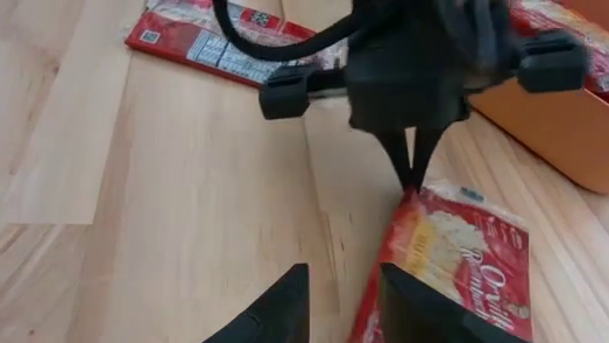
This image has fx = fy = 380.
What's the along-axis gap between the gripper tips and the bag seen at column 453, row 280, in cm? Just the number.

11.2

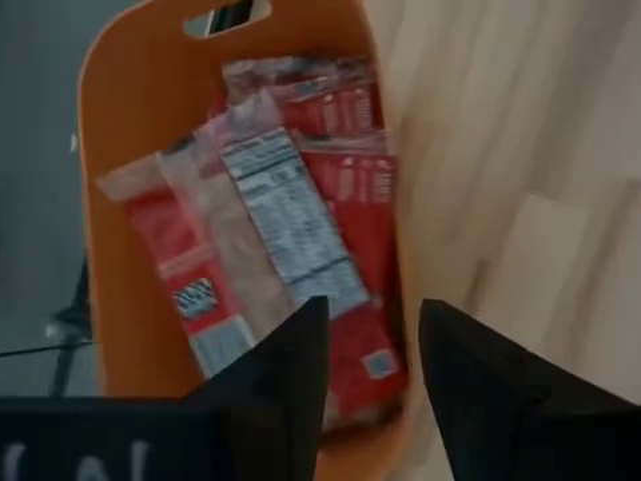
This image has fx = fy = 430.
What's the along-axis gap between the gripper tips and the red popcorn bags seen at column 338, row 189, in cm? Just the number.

13.2

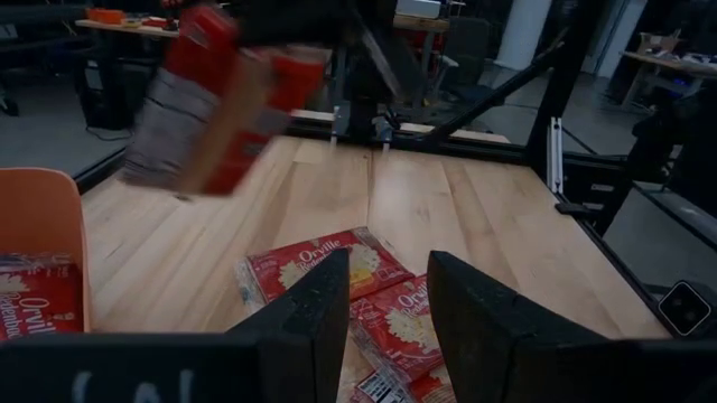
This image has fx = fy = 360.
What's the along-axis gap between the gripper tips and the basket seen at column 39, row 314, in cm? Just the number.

13.6

